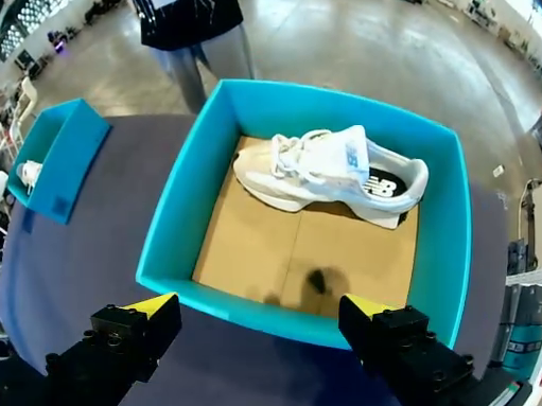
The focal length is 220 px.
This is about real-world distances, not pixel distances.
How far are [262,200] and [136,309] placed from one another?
0.903 feet

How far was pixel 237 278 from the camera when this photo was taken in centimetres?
32.6

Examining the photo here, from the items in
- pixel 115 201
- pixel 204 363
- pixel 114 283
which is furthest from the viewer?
pixel 115 201

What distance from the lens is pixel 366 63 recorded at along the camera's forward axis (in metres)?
1.595

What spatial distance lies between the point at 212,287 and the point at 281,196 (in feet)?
0.582

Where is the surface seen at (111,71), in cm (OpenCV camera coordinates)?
(-215.6, -187.9, 209.9)

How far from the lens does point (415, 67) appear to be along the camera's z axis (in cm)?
157.6

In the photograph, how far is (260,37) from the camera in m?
1.846

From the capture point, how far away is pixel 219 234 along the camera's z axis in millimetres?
352

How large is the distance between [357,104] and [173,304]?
0.310 meters

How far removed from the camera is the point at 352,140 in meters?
0.232

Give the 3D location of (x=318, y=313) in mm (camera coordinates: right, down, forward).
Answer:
(73, 164, 300)

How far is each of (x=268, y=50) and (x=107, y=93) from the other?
1.909m

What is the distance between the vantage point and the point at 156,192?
399mm

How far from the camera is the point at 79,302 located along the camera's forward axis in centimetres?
32.5

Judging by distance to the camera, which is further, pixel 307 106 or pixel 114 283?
pixel 114 283

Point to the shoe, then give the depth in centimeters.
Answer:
[331, 173], 25.4 centimeters

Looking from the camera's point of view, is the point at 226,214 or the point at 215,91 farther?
the point at 226,214
